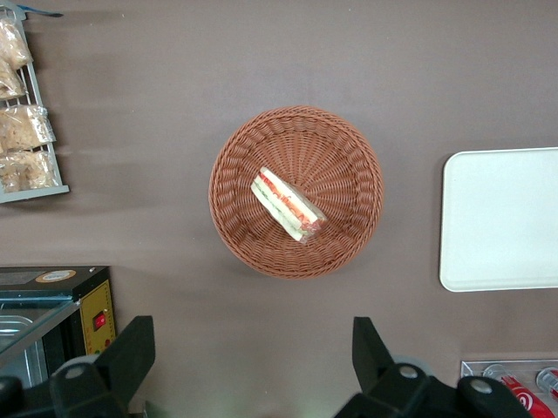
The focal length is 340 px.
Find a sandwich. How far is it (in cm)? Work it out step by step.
Pixel: (289, 205)
Edge pixels: (273, 216), (298, 191)
Span in pixels = sqrt((298 - 273)**2 + (216 - 191)**2) = 35 px
Physical span ~ 5.6 cm
Distance from the camera = focal length * physical span / span in pixels = 340 * 5.6 / 35 = 54.4 cm
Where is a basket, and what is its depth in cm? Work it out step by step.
Pixel: (349, 165)
Edge pixels: (234, 254), (358, 131)
Span in pixels = sqrt((358 - 234)**2 + (254 - 131)**2) = 175 px
Physical span ~ 29.3 cm
Distance from the camera = focal length * physical span / span in pixels = 340 * 29.3 / 175 = 56.9 cm
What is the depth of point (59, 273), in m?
0.608
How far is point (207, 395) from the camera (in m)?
0.703
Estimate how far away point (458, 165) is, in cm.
60.7
